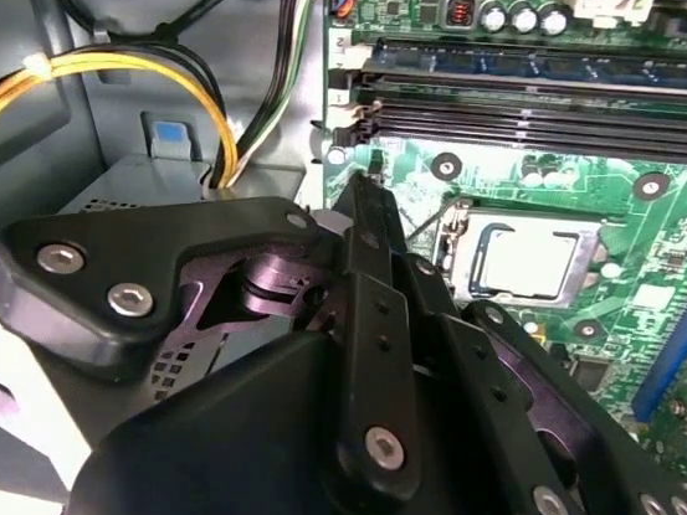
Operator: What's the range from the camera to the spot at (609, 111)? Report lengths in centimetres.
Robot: 17.0 centimetres
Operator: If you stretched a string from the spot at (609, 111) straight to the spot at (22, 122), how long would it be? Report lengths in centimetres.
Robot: 21.1 centimetres
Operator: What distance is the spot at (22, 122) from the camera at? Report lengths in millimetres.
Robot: 176 millimetres
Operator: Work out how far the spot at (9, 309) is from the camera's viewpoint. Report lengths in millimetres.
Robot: 67 millimetres
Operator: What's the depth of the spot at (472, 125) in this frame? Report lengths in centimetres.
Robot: 17.7 centimetres
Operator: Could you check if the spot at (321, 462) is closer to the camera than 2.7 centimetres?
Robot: No
